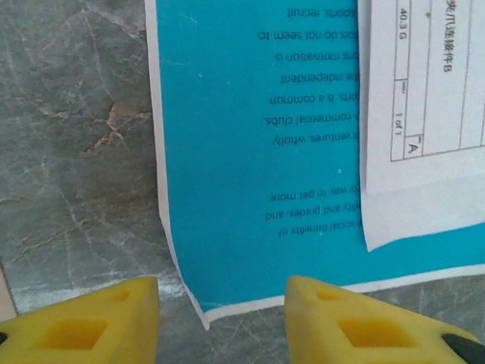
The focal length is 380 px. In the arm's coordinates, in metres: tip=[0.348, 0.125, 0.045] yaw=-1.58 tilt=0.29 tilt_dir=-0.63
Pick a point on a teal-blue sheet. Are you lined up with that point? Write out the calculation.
Teal-blue sheet: at (248, 117)
Going straight down, the gripper lands at: (208, 241)
Gap right in the picture ≈ 0.013 m
Gap up in the picture ≈ 0.040 m
Picture right, in the arm's axes = (cos(yaw), sin(yaw)) = (cos(-1.58), sin(-1.58)) = (-0.009, -1.000)
Picture up, in the arm's axes = (-sin(yaw), cos(yaw)) = (1.000, -0.009)
Move = gap right × picture right + gap up × picture up = 0.013 × (-0.009, -1.000) + 0.040 × (1.000, -0.009) = (0.040, -0.013) m
Target = tip + move = (0.348, 0.125) + (0.040, -0.013) = (0.388, 0.112) m
Distance to move = √(0.040² + (-0.013)²) = 0.042 m
Lined up (within 0.02 m)? 0.042 ≥ 0.02, so no
